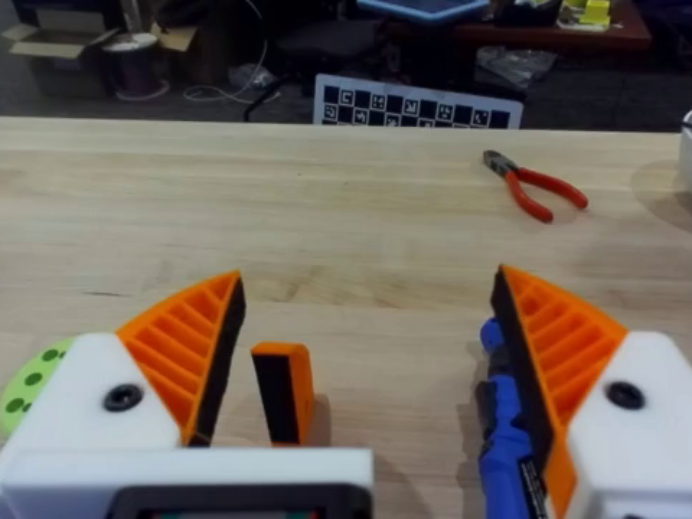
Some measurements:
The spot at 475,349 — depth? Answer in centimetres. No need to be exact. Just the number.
37
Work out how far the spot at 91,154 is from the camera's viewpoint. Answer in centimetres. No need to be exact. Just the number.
61
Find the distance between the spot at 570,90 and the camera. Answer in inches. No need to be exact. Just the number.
120
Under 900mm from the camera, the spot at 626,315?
Yes
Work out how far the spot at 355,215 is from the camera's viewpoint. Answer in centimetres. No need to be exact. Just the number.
50
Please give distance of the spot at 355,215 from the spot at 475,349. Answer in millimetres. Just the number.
186
